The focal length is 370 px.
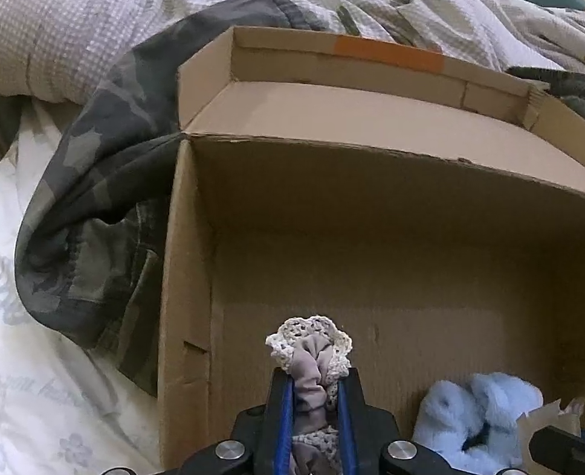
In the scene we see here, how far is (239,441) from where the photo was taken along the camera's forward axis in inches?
3.06

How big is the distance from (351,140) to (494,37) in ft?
1.195

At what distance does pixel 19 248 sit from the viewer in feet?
0.592

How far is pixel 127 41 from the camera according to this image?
30.9 centimetres

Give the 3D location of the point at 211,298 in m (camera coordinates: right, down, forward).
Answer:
(-0.051, 0.037, 0.225)

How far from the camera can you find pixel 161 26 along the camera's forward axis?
324 mm

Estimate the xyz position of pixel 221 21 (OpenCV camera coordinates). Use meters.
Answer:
(-0.066, -0.197, 0.292)

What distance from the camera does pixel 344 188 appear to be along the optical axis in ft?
0.612

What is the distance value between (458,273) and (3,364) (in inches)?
13.66

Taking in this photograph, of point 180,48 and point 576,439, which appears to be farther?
point 180,48

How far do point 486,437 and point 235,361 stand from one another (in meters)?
0.166

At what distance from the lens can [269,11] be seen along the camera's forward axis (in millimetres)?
305

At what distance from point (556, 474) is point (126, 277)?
10.06 inches

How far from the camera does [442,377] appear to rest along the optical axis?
0.223 m

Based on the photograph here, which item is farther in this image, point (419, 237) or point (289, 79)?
point (289, 79)

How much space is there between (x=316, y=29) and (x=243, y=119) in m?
0.217

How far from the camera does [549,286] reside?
25.6cm

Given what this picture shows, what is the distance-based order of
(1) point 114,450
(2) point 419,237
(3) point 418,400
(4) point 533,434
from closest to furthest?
1. (4) point 533,434
2. (1) point 114,450
3. (3) point 418,400
4. (2) point 419,237

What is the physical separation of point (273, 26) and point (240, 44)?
4.2cm

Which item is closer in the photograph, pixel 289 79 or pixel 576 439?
pixel 576 439

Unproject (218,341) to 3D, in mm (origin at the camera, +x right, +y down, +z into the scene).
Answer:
(-46, 63, 220)

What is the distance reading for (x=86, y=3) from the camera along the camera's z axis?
0.279 meters

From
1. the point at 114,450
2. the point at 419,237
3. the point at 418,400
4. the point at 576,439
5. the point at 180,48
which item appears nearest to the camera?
the point at 576,439
